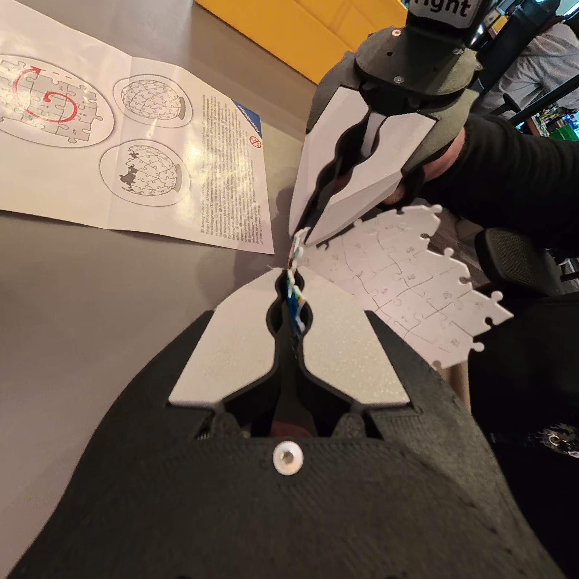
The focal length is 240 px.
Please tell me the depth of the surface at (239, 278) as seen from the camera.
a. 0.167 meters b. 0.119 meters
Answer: a. 0.167 meters
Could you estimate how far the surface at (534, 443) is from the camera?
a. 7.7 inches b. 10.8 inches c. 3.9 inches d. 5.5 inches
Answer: a. 7.7 inches
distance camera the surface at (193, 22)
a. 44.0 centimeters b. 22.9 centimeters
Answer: b. 22.9 centimeters
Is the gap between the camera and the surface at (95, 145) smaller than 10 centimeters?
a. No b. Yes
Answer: a. No
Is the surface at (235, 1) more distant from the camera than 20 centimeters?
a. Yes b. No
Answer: a. Yes
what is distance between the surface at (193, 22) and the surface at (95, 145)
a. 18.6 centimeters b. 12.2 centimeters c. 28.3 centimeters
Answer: a. 18.6 centimeters
